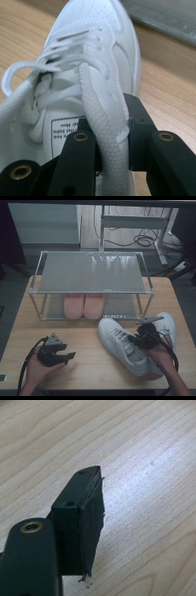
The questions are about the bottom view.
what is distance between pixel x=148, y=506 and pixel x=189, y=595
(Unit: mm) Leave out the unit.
57

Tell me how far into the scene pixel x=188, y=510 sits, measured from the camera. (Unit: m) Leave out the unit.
0.15

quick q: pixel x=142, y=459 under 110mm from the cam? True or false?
False

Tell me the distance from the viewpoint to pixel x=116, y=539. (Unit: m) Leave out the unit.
0.14

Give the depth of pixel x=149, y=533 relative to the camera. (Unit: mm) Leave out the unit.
145

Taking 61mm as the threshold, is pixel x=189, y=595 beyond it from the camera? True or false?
True

